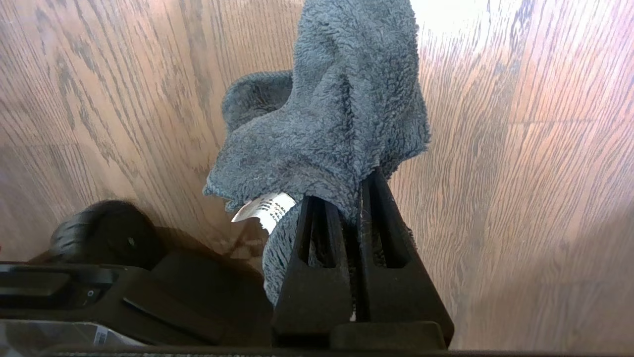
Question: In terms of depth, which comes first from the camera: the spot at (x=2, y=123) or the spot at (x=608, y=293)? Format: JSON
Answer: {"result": "spot at (x=2, y=123)"}

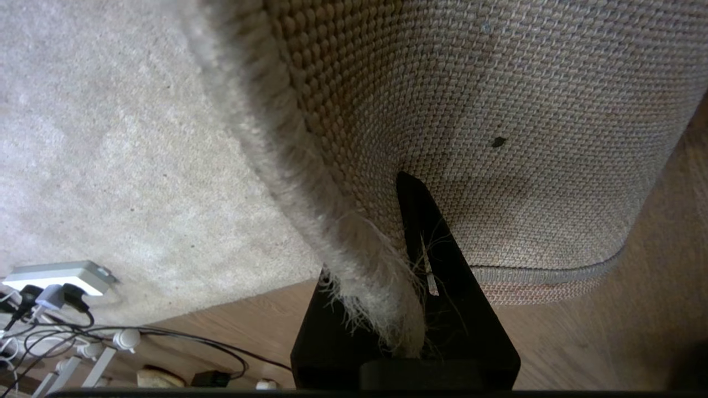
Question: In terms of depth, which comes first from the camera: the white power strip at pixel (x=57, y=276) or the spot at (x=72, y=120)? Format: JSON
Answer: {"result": "spot at (x=72, y=120)"}

